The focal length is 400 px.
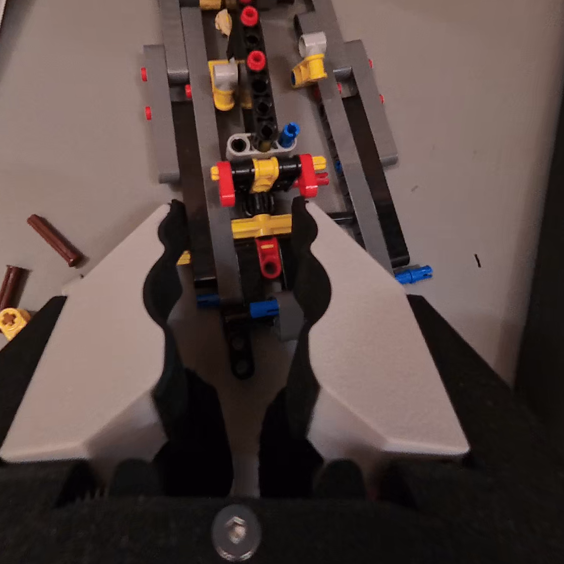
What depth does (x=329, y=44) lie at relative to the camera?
0.527 ft

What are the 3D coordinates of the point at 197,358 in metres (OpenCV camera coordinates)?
(-0.032, 0.027, 0.146)

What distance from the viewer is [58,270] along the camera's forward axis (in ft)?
0.456

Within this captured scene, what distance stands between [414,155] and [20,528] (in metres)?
0.171

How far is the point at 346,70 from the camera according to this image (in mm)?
161

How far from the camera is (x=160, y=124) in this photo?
141 mm

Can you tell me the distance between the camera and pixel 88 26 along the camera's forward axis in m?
0.148

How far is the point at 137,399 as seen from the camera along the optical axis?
0.069 m

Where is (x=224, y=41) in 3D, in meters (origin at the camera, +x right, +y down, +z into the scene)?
(-0.024, -0.099, 0.155)

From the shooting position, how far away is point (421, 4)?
0.178m

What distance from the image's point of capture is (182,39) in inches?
5.68

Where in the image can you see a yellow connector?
[11, 320]
